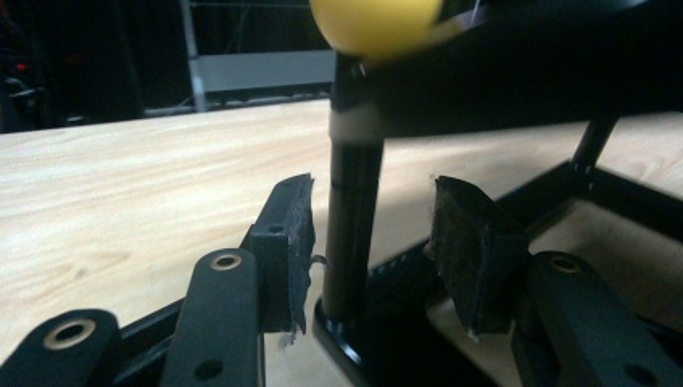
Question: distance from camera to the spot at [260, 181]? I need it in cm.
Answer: It's roughly 25.4cm from the lens.

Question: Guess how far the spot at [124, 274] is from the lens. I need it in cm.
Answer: I'd estimate 17.2cm.

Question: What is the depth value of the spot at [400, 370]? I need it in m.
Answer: 0.117m from the camera.

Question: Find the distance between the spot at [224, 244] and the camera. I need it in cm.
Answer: It's 19.5cm away.

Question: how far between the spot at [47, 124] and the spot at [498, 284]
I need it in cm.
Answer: Around 184.0cm.

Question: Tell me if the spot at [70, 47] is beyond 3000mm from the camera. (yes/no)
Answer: no

